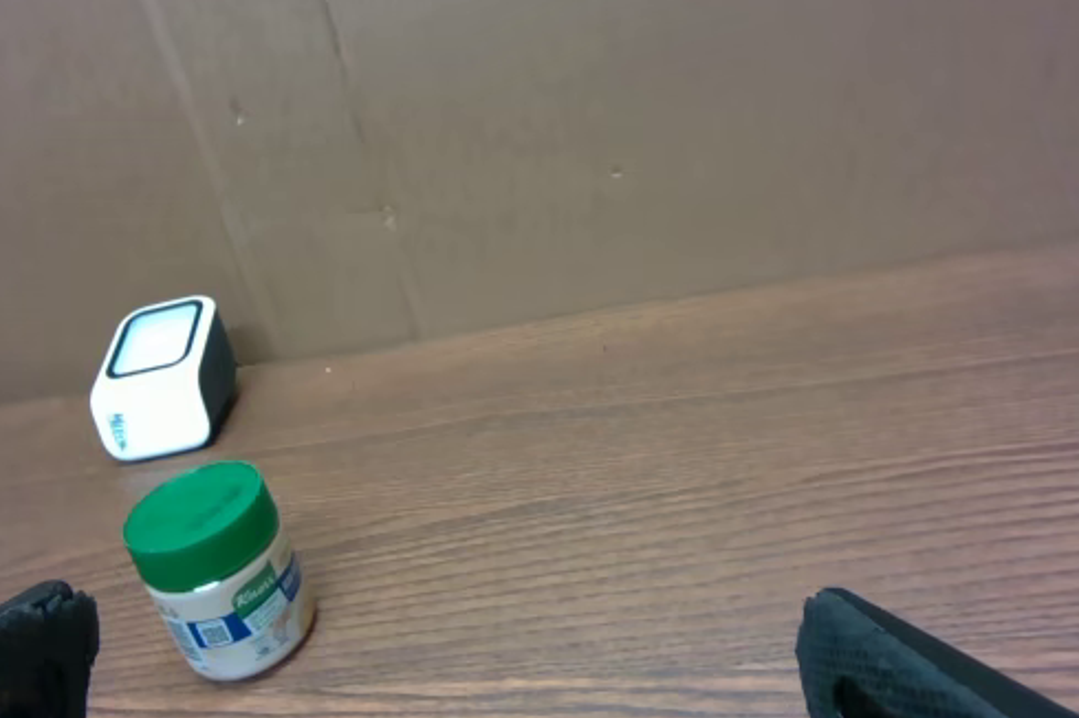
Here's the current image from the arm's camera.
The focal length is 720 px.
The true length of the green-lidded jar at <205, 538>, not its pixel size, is 9.9 cm.
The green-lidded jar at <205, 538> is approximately 6.2 cm in width.
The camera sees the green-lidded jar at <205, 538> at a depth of 30.2 cm.
